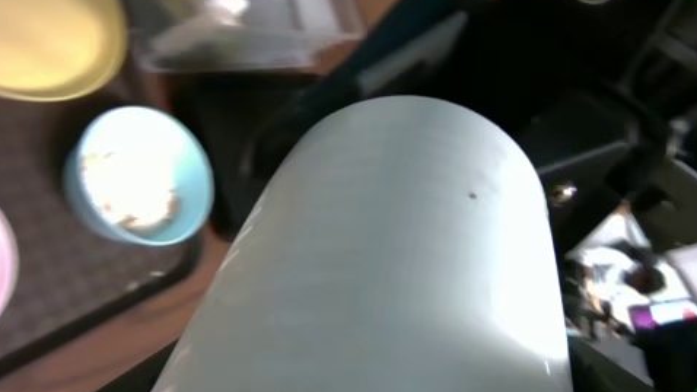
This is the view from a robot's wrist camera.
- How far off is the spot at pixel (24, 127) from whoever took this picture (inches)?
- ~14.7in
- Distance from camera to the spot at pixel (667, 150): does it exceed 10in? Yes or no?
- No
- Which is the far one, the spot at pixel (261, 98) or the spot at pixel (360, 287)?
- The spot at pixel (261, 98)
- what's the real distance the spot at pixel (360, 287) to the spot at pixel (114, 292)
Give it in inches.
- ~15.4in
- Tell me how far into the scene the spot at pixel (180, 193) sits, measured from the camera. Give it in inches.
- ~17.9in
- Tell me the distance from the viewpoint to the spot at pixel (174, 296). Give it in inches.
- ~17.8in
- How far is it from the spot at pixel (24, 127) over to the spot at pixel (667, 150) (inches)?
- ~16.6in
